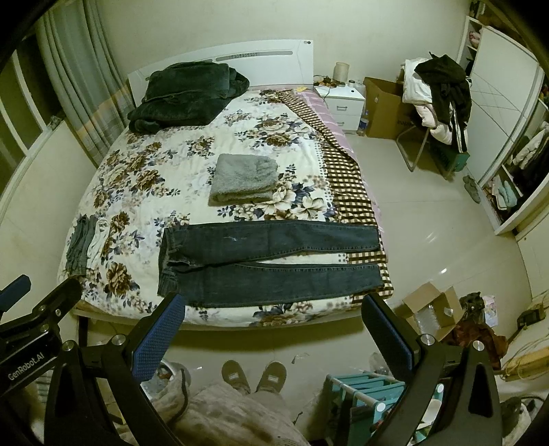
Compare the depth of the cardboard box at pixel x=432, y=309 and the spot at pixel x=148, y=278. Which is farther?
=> Of the pair the cardboard box at pixel x=432, y=309 and the spot at pixel x=148, y=278, the one farther out is the cardboard box at pixel x=432, y=309.
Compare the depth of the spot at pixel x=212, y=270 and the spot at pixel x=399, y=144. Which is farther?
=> Of the pair the spot at pixel x=212, y=270 and the spot at pixel x=399, y=144, the one farther out is the spot at pixel x=399, y=144.
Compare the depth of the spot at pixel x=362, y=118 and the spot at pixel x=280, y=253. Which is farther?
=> Of the pair the spot at pixel x=362, y=118 and the spot at pixel x=280, y=253, the one farther out is the spot at pixel x=362, y=118.
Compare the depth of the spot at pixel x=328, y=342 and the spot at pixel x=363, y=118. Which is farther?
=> Of the pair the spot at pixel x=328, y=342 and the spot at pixel x=363, y=118, the one farther out is the spot at pixel x=363, y=118.
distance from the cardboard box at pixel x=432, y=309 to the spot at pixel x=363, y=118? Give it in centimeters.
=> The distance of the cardboard box at pixel x=432, y=309 from the spot at pixel x=363, y=118 is about 182.1 centimeters.
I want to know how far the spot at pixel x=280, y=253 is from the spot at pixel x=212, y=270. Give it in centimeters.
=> The straight-line distance between the spot at pixel x=280, y=253 and the spot at pixel x=212, y=270 is 26.9 centimeters.
